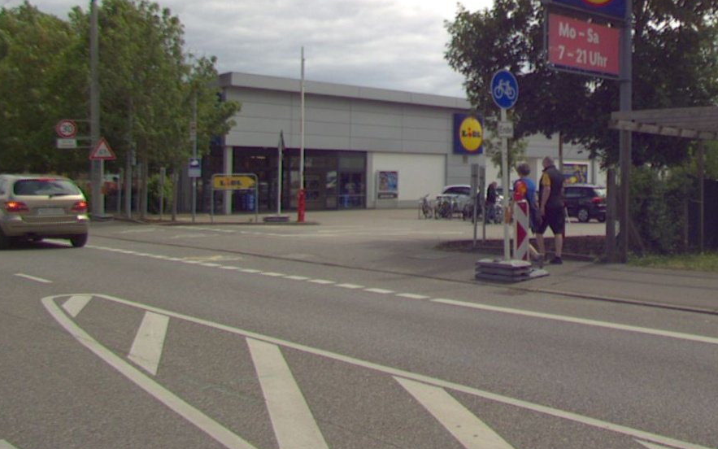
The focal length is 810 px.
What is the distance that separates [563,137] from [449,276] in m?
8.06

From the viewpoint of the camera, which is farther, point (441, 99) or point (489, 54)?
point (441, 99)

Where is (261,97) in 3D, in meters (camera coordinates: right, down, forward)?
(-4.82, -6.34, 42.67)

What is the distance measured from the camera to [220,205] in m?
47.7

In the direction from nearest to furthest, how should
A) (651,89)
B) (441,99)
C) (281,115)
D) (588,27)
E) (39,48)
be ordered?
(588,27) → (651,89) → (39,48) → (281,115) → (441,99)

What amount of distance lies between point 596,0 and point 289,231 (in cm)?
1180

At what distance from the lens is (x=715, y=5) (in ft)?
53.4

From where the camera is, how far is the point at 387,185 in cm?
4835

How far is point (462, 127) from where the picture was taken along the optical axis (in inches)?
2035

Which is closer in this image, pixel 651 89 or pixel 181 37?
pixel 651 89

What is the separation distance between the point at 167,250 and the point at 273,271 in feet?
17.1

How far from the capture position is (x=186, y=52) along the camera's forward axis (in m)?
29.3

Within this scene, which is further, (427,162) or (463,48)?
(427,162)

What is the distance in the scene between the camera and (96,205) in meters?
18.8

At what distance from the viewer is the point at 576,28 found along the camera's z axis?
1532 cm

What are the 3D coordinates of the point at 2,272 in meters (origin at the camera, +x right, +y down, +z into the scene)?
(-5.30, 0.65, 13.73)

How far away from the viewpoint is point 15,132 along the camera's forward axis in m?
37.9

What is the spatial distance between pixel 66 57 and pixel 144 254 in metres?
19.9

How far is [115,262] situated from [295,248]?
370 cm

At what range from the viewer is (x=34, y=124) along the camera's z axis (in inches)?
1553

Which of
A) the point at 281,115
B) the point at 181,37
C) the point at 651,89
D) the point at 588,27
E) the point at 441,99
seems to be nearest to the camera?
the point at 588,27

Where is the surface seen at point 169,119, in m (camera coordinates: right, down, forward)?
(-6.09, -3.40, 28.31)

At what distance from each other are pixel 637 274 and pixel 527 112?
25.8ft
